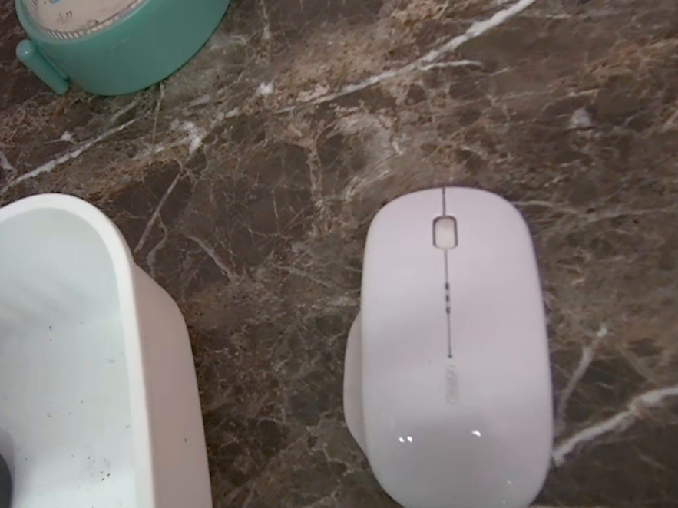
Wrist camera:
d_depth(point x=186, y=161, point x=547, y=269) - 6 cm
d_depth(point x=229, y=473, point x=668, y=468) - 3 cm
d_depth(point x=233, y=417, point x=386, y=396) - 4 cm
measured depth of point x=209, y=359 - 22 cm
